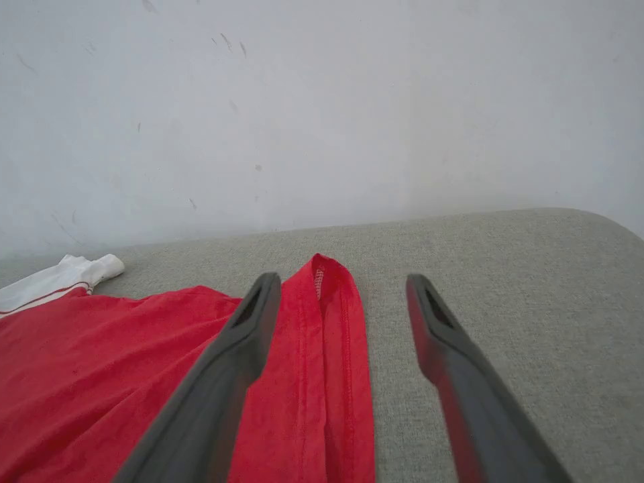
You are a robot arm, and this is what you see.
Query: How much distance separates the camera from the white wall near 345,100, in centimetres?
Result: 42.6
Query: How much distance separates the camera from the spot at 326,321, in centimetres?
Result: 26.0
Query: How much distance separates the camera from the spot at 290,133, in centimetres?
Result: 46.1
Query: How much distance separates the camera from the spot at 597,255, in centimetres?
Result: 29.7
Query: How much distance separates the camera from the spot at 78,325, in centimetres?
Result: 30.2
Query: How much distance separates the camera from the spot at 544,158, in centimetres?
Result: 44.0
